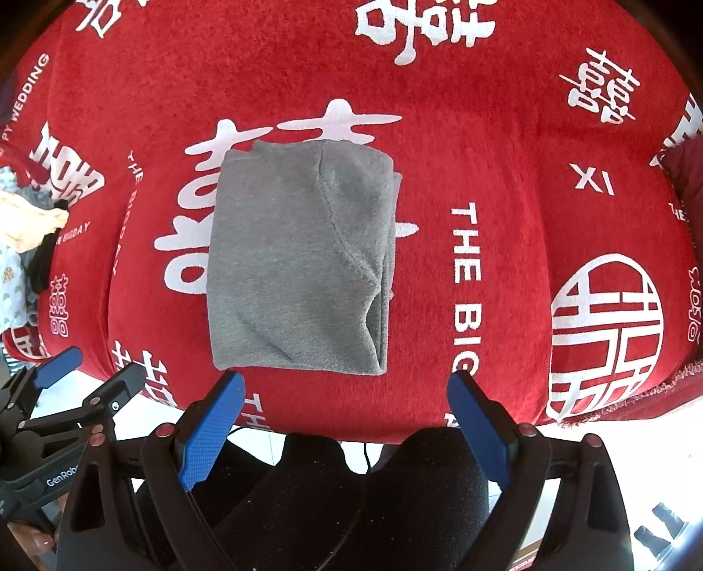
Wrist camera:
Tell me how much more distant the surface at (324,108) is than the surface at (381,304).
Answer: Just about 4.7 centimeters.
Tell me how much more distant the surface at (197,284) is than the surface at (343,249).
Answer: Just about 5.7 centimeters.
Compute the depth of the surface at (447,355) in camera coordinates.
Answer: I'd estimate 29.1 centimeters.
Tell me the distance from the camera to the surface at (501,273).
Answer: 29.0 centimeters or so.
Any idea how far the surface at (197,284) is from the surface at (343,249)?
Answer: 21.8 centimeters or so.
From the camera, how far is the surface at (335,113)?
Answer: It's roughly 32.4 centimeters from the lens.
Between the surface at (381,304) and the surface at (447,355), how far is it?
Answer: ~10.2 centimeters
